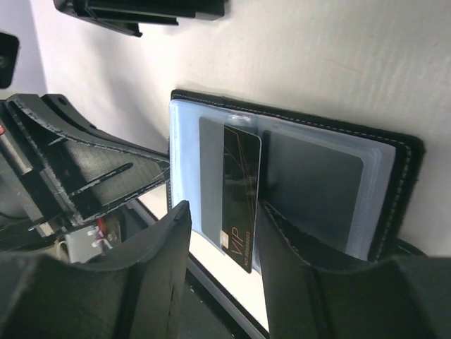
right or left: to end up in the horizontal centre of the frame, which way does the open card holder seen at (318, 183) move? left
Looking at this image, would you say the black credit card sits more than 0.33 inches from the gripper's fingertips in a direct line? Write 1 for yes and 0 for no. 1
